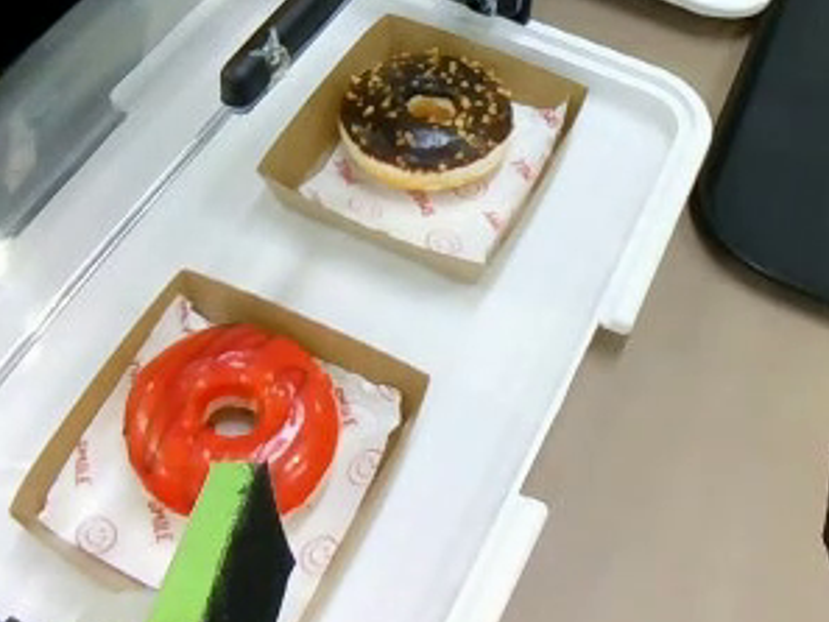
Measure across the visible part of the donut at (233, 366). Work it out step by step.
True size ≈ 9.1 cm
Opposite edges: (123, 422), (338, 416)
Apparent size = √((338 − 123)² + (422 − 416)²) = 215 px
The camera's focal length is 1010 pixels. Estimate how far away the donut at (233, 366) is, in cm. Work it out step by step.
Depth = focal length × true size ÷ apparent size = 1010 × 9.1 ÷ 215 = 42.7 cm
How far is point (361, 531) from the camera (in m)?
0.408
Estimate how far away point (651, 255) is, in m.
0.499
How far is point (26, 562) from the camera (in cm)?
38.3
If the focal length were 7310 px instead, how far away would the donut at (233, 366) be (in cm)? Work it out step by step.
Depth = focal length × true size ÷ apparent size = 7310 × 9.1 ÷ 215 = 309.4 cm
